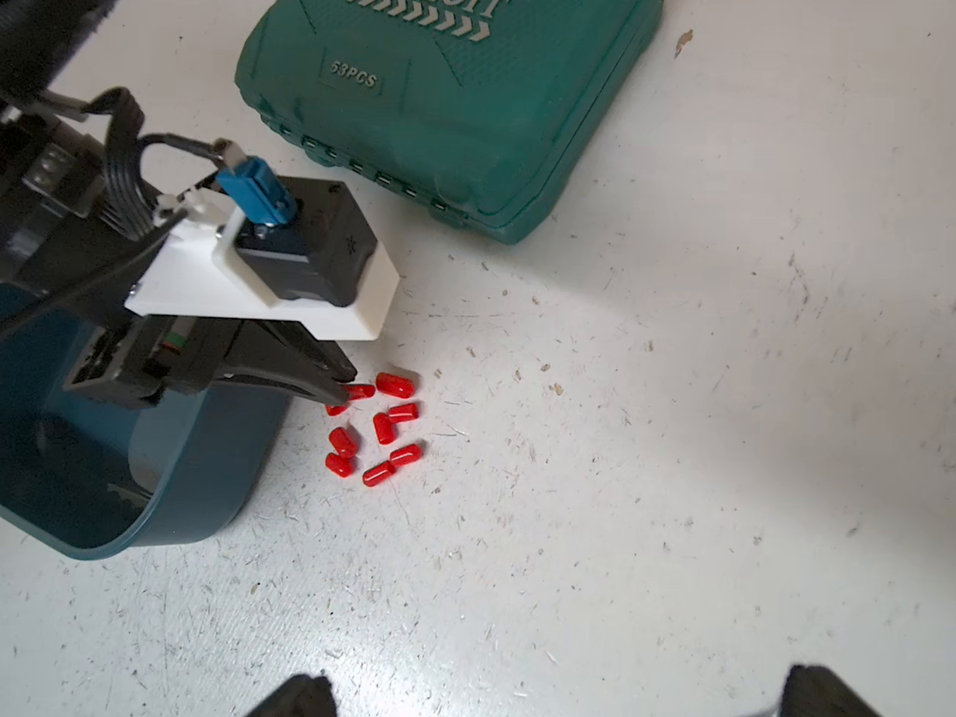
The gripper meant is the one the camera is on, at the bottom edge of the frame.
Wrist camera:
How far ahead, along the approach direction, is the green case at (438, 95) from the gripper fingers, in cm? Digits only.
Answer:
27.1
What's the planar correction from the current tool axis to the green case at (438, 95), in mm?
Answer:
left 64 / up 114
